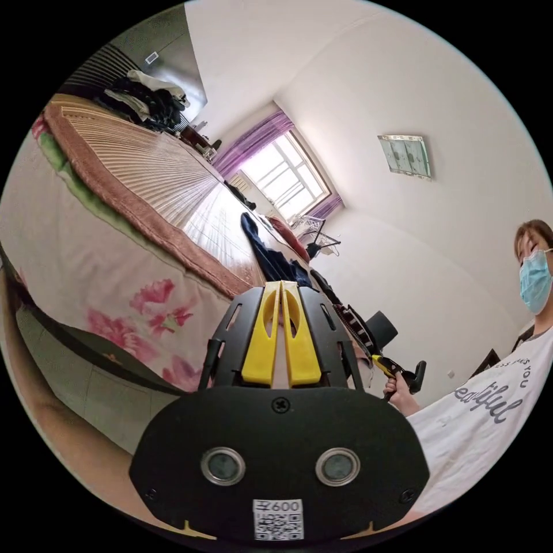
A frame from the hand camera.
the point at <292, 172> distance from lens:
5.26 m
farthest of the point at <396, 319> and the point at <362, 275>:
The point at <362, 275>
range offset the point at <356, 155> behind the point at <175, 265>:
3.08 m
the point at <396, 319> to the point at <362, 275> straight line:
1.54 m
point-to-point distance the point at <382, 228>–the point at <356, 155>:
2.36 m
distant one of the point at <382, 228>, the point at <413, 218>:
The point at <382, 228>
